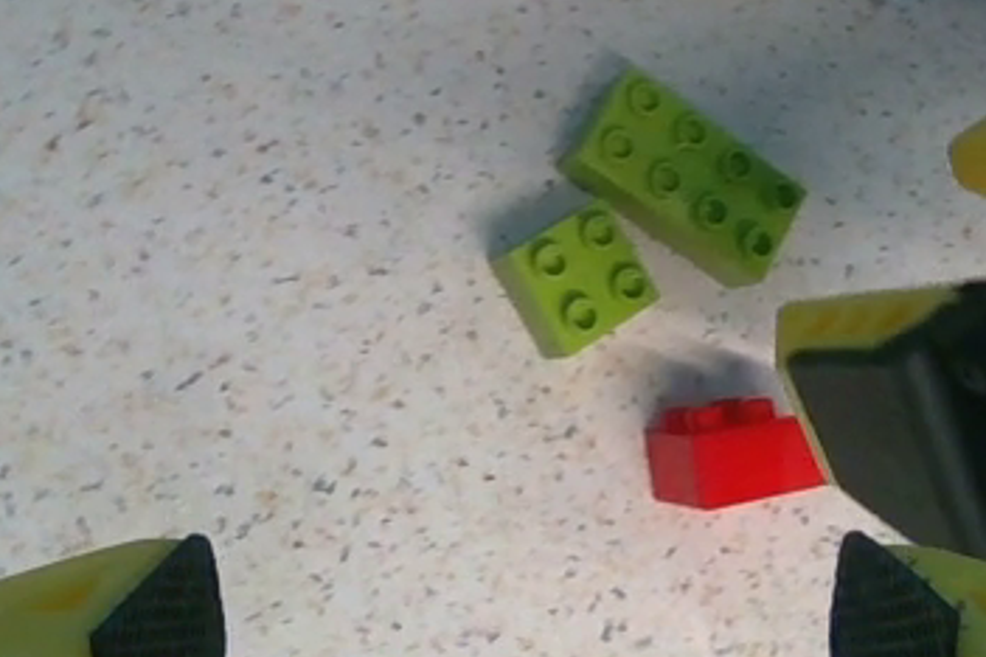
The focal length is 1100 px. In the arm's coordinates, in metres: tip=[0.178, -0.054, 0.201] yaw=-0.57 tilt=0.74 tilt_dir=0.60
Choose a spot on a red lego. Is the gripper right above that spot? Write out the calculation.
Red lego: at (734, 453)
Where the gripper would land: (273, 476)
Offset right in the image ≈ 0.111 m
Offset up in the image ≈ 0.006 m
Image right, in the arm's axes = (cos(yaw), sin(yaw)) = (cos(-0.57), sin(-0.57)) = (0.842, -0.540)
Image up, in the arm's axes = (-sin(yaw), cos(yaw)) = (0.540, 0.842)
Move = offset right × image right + offset up × image up = 0.111 × (0.842, -0.540) + 0.006 × (0.540, 0.842) = (0.097, -0.055) m
Target = tip + move = (0.178, -0.054) + (0.097, -0.055) = (0.275, -0.109) m
Distance to move = √(0.097² + (-0.055)²) = 0.112 m
Lined up (within 0.02 m)? 0.112 ≥ 0.02, so no
